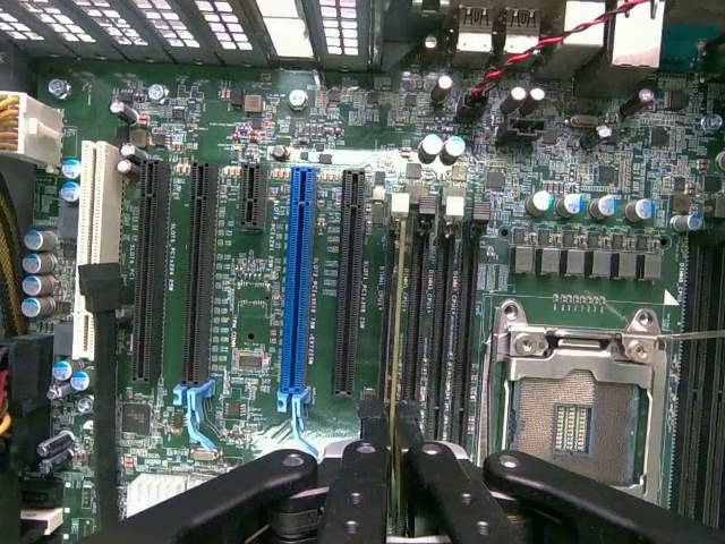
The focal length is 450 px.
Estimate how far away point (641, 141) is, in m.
0.183
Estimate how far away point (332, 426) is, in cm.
18.7
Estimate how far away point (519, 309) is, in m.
0.183
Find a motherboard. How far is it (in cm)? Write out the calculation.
Location: (331, 240)
Edges: (27, 300), (685, 304)
Span in pixels = √((685 − 27)² + (304 − 300)²) = 658 px
Actual span ≈ 27.0 cm
Distance = focal length × actual span ÷ span in pixels = 450 × 27.0 ÷ 658 = 18.5 cm
